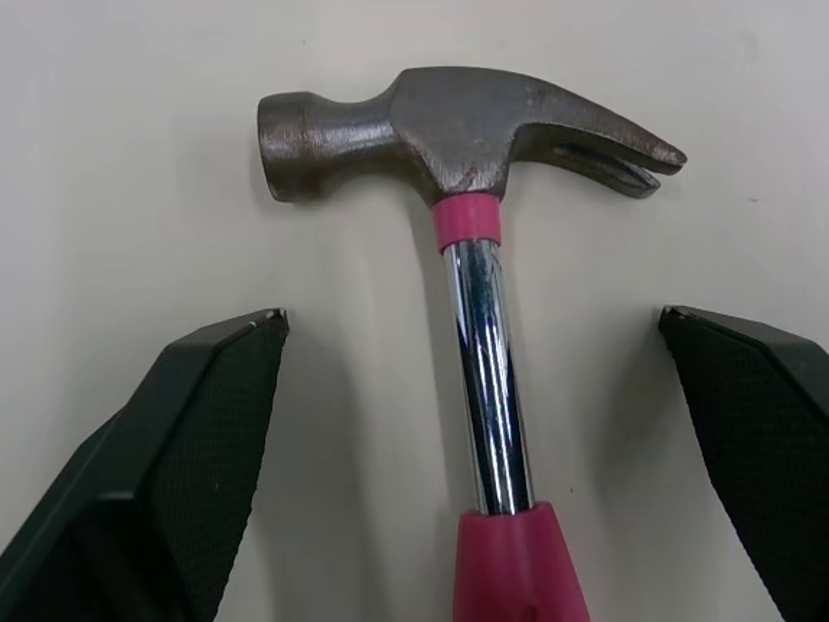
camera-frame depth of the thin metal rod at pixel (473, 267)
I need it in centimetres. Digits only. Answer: 9.4
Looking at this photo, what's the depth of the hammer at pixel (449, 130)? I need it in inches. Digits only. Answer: 3.8
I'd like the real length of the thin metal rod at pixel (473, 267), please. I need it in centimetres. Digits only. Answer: 4.3
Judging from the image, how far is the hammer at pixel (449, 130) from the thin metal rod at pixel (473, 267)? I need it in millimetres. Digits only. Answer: 24
